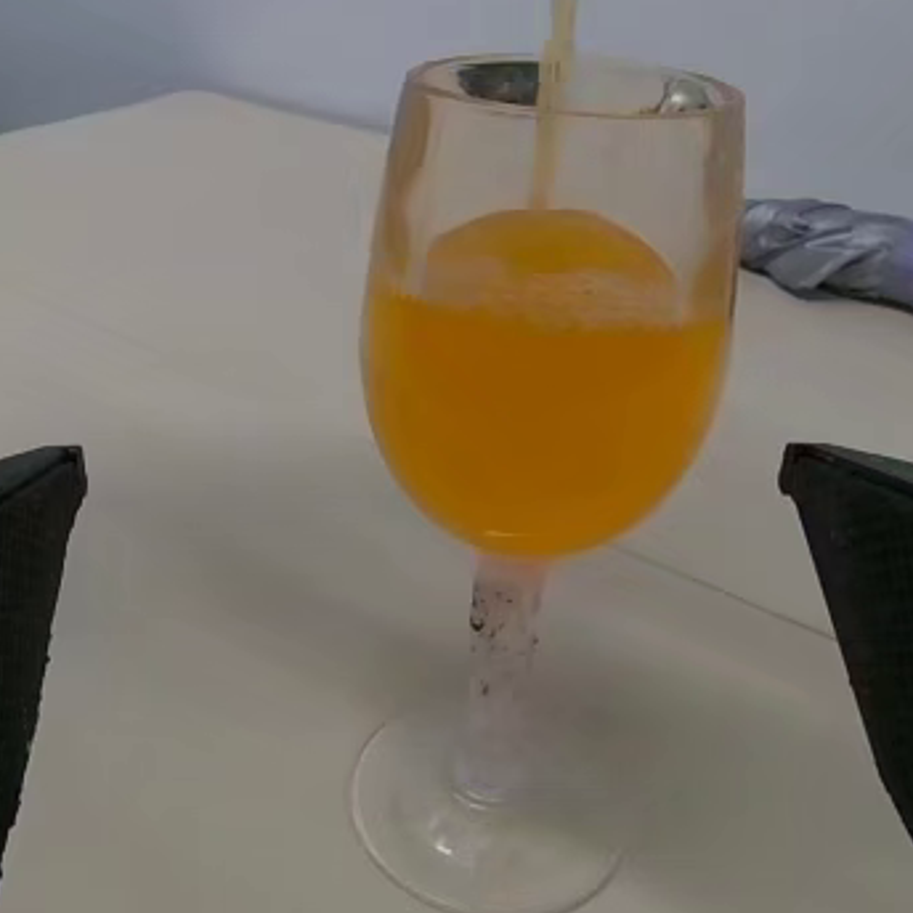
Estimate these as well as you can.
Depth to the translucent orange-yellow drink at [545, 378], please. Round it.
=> 18 centimeters.
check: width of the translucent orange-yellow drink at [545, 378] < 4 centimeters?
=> No.
